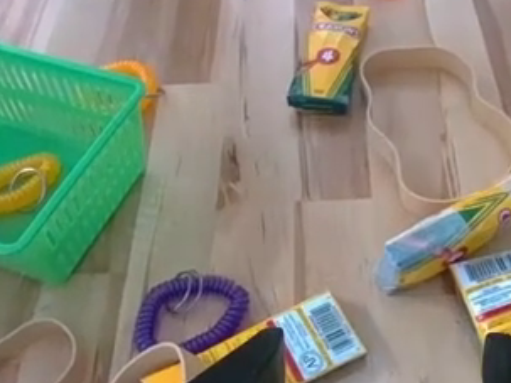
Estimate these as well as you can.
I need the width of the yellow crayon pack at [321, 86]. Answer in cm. 3.3 cm.
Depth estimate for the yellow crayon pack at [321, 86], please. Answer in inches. 13.1 in.
